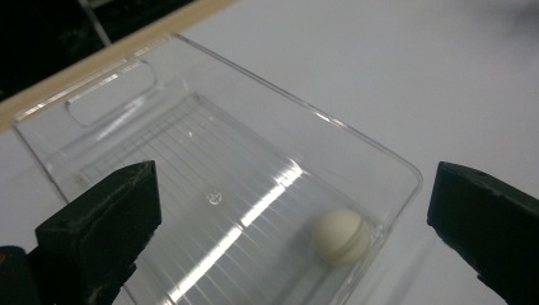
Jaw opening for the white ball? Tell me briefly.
About 0.037 meters across.
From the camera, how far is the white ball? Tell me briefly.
0.183 meters from the camera.
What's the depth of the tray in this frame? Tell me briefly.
It's 0.270 meters away.
